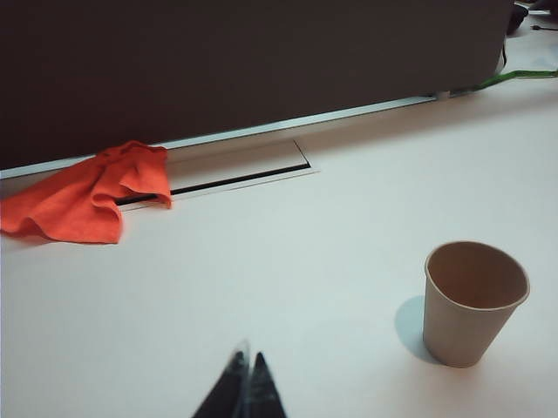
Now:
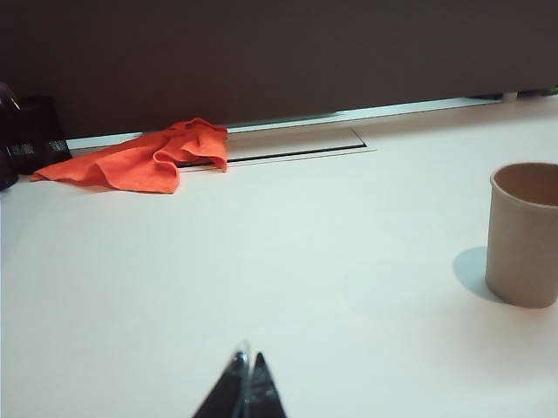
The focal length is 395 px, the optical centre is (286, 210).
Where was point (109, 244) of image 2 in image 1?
[58, 320]
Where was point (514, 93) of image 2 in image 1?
[446, 92]
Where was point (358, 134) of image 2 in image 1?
[301, 149]
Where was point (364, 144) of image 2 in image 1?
[308, 164]
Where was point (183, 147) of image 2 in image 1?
[121, 182]
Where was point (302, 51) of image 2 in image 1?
[239, 66]
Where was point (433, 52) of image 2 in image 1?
[370, 60]
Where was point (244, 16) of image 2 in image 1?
[173, 35]
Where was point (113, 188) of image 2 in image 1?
[51, 239]
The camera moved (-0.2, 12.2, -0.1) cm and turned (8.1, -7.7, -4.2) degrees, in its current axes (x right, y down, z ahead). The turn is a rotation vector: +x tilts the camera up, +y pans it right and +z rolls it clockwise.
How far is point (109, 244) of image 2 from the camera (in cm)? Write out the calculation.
In image 1: (58, 320)
Lens distortion: small
Without the rotation = (58, 320) rotated by (-8.1, 7.7, 4.2) degrees = (106, 358)
Parallax in y = 358 − 244 = 114 px
Pixels from centre = 358 − 210 = 148 px
Depth = (focal length × move down − pixels from centre × move ahead) / parallax = (395 × 12.2 − 148 × (-0.1)) / 114 = (4819 − (-14.8)) / 114 = 4833.8 / 114 = 42.4 cm
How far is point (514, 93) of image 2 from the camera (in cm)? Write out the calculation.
In image 1: (446, 92)
Lens distortion: small
Without the rotation = (446, 92) rotated by (-8.1, 7.7, 4.2) degrees = (512, 159)
Parallax in y = 159 − 93 = 66 px
Pixels from centre = 159 − 210 = -51 px
Depth = (focal length × move down − pixels from centre × move ahead) / parallax = (395 × 12.2 − (-51) × (-0.1)) / 66 = (4819 − 5.1) / 66 = 4813.9 / 66 = 72.9 cm
